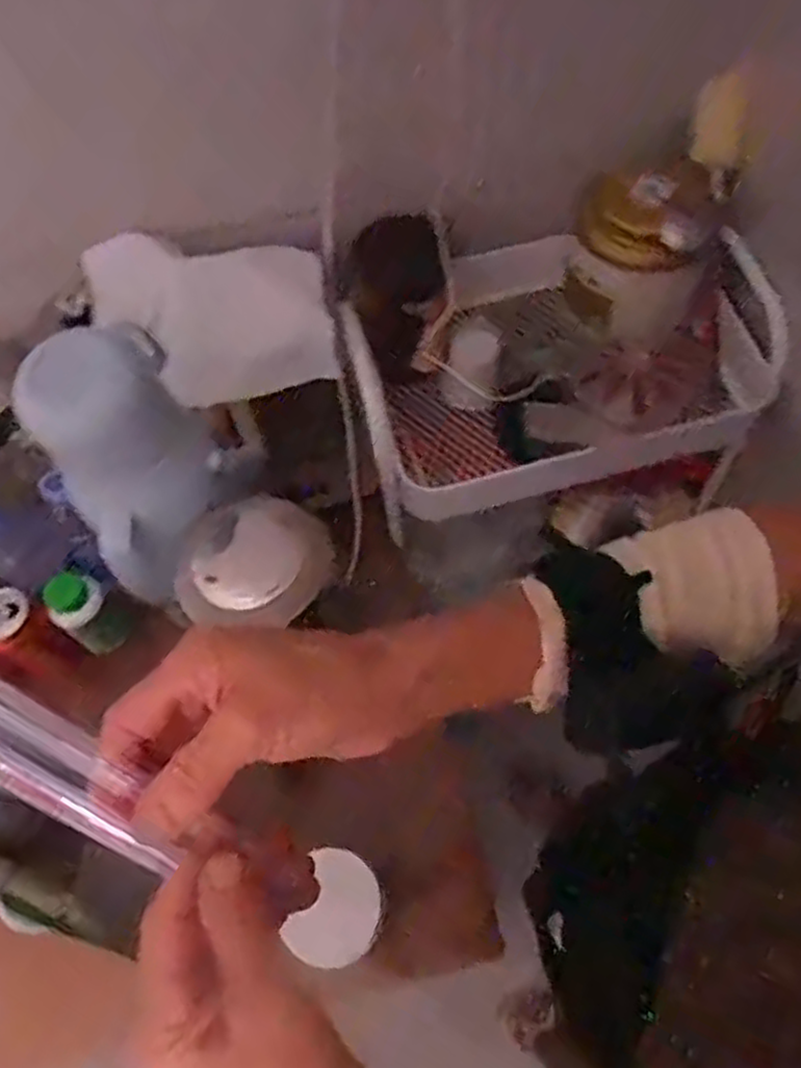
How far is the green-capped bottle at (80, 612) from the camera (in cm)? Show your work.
Opposite edges: (48, 581), (125, 641)
Actual size ≈ 10.2 cm
Apparent size = √((125 - 48)² + (641 - 581)²) = 98 px
Focal length ≈ 760 px
Distance from the camera = focal length × actual size / apparent size = 760 × 10.2 / 98 = 79.1 cm
